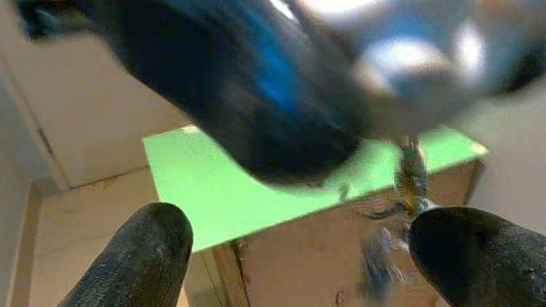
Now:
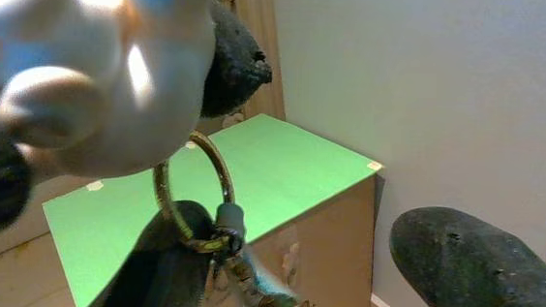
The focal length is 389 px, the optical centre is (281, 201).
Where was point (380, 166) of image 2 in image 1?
[485, 150]
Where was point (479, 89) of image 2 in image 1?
out of view
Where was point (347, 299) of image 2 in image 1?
[416, 282]
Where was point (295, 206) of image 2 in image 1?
[386, 177]
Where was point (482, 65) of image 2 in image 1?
out of view
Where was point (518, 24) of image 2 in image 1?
out of view
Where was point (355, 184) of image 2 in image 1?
[453, 165]
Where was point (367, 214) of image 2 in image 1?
[457, 199]
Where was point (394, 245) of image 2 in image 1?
on the gripper
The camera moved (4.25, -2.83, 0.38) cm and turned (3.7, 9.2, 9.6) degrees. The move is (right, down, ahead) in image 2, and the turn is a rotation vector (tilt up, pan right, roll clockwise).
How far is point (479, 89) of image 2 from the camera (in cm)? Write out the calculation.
In image 1: out of view, so can't triangulate
Depth by eye ≈ 56.5 cm
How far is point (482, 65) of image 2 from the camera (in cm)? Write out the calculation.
In image 1: out of view, so can't triangulate
Depth by eye ≈ 54.7 cm
